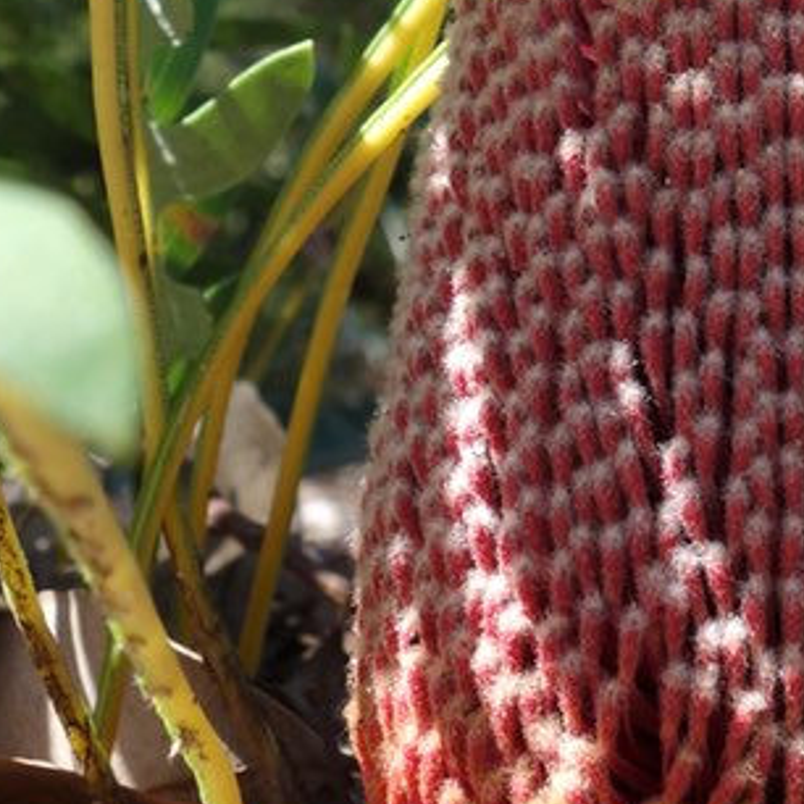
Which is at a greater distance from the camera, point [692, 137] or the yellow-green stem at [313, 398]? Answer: That's the yellow-green stem at [313, 398].
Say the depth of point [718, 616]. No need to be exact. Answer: Looks like 29 centimetres.
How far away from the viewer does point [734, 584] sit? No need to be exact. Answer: 29 centimetres or so.
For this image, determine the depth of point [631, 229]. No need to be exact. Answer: About 30 centimetres.
